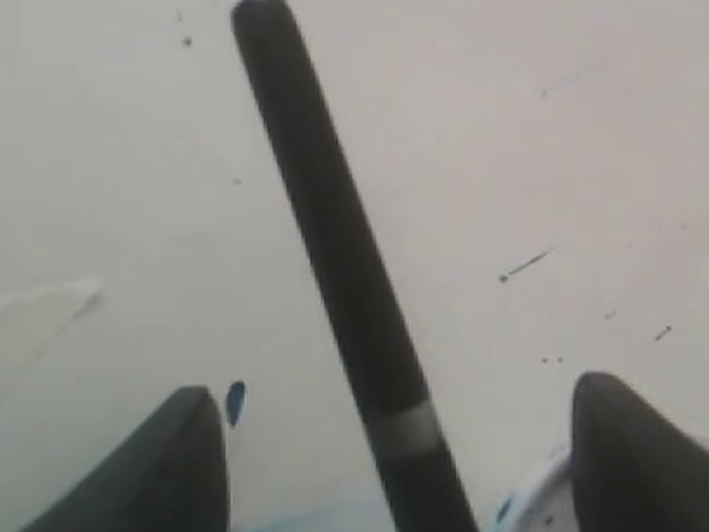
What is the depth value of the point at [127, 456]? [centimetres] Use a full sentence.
The point at [127, 456] sits 10.3 cm from the camera.
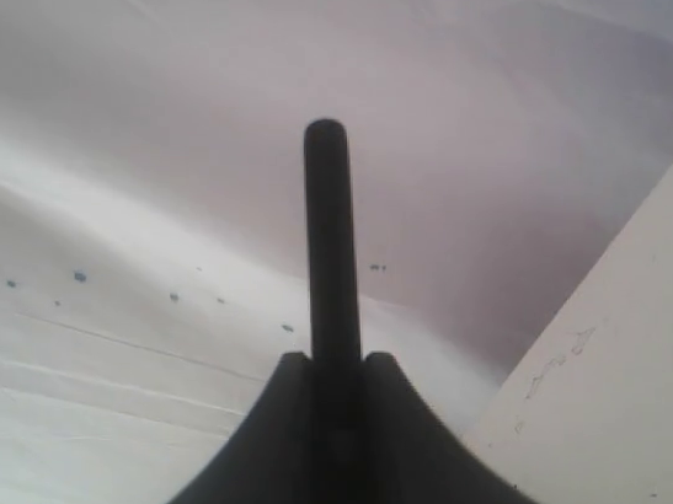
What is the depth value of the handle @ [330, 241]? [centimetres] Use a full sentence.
The handle @ [330, 241] sits 11.5 cm from the camera.
